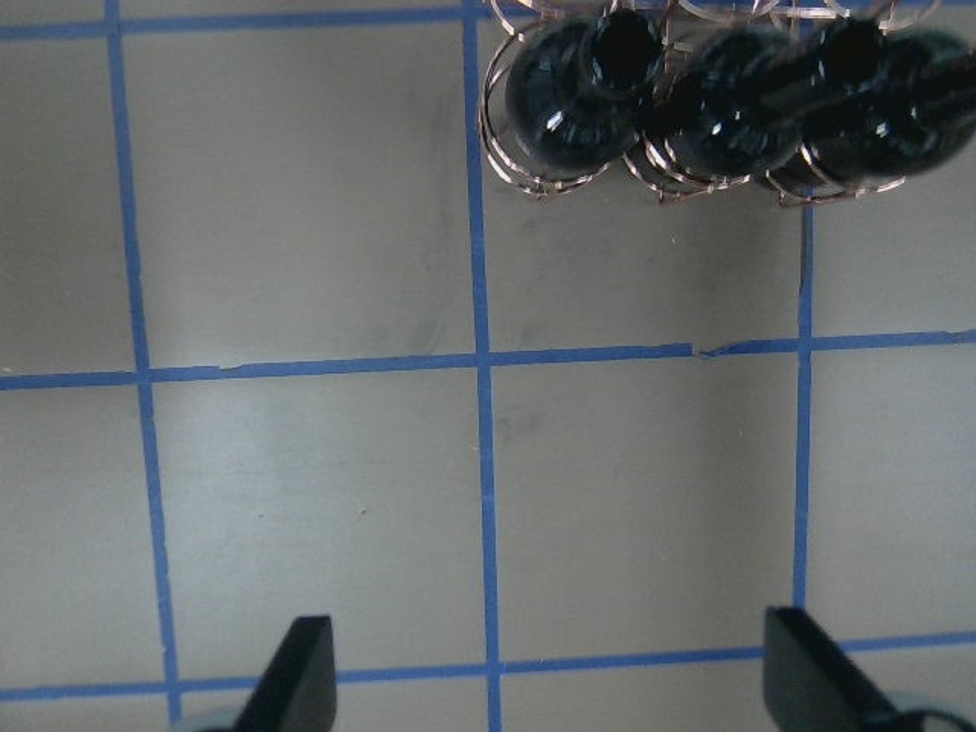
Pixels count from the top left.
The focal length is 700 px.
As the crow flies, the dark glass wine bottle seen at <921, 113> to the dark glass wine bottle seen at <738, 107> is 0.085 metres.
